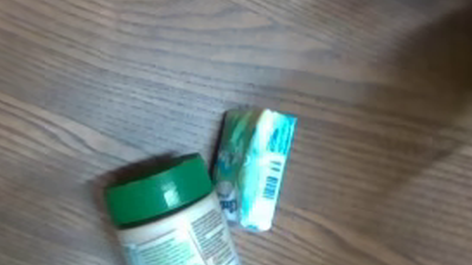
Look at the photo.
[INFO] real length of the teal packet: 71 mm.
